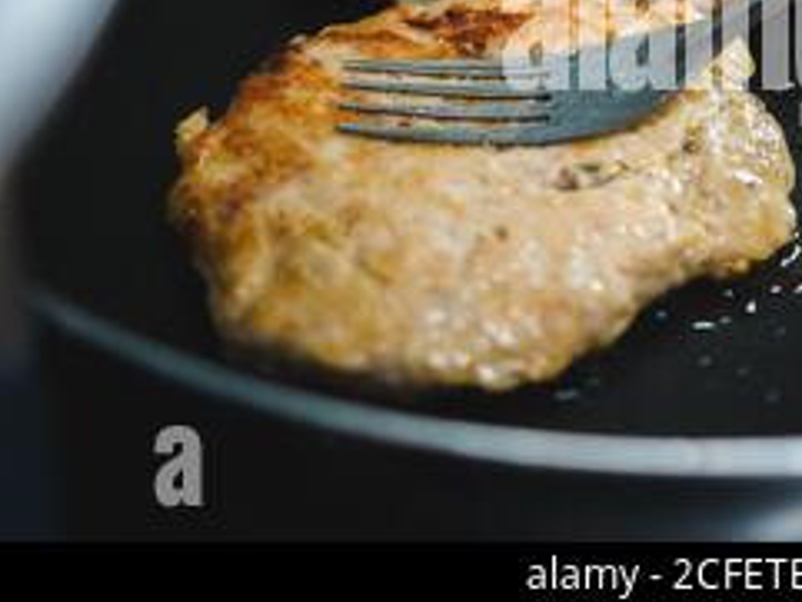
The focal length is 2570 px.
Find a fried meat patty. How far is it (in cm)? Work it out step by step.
Position in the image: (464, 214)
Edge pixels: (178, 221), (790, 201)
Apparent span = √((790 - 178)² + (221 - 201)²) = 612 px
Actual span ≈ 10.1 cm
Depth = focal length × actual span / apparent span = 2570 × 10.1 / 612 = 42.4 cm
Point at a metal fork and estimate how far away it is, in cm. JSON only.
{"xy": [613, 64], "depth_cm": 45.0}
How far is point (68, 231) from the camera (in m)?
0.436
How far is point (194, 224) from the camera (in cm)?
42.7
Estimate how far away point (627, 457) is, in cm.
35.9
